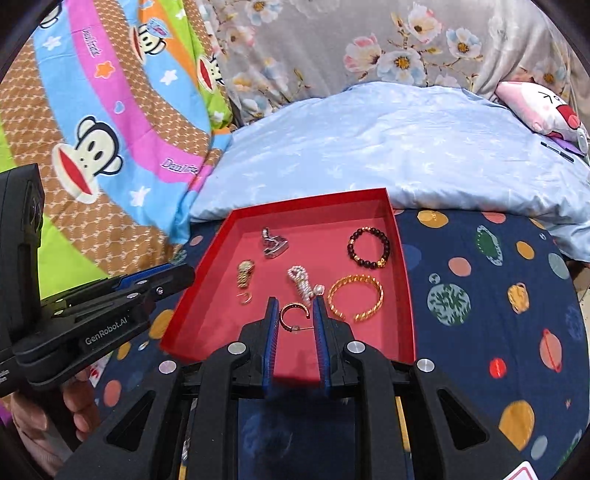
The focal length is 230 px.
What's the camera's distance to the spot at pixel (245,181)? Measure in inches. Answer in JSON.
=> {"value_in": 17.4}
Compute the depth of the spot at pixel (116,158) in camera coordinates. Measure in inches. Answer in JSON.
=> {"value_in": 15.3}
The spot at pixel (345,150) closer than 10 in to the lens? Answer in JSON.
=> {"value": false}
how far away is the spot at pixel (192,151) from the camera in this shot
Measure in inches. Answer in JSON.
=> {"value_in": 21.7}
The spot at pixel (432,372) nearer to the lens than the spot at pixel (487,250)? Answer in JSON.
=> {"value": true}
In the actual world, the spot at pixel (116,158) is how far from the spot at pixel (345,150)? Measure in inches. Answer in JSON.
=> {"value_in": 21.0}
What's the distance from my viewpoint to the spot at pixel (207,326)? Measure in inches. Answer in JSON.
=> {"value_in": 10.3}
